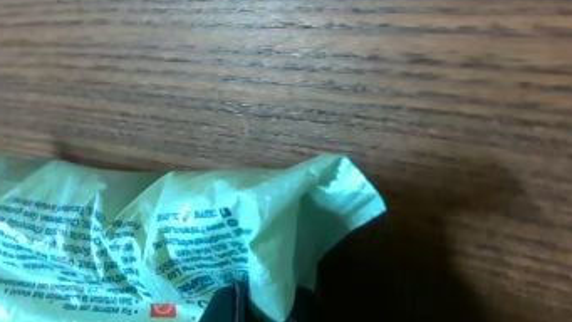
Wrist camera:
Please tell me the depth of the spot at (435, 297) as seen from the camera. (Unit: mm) 98
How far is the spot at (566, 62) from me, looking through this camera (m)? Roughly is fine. 0.08
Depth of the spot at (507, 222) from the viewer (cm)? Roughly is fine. 9
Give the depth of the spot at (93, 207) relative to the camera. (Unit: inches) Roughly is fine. 5
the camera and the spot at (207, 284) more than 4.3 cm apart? Yes.
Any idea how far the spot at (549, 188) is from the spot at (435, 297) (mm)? 27
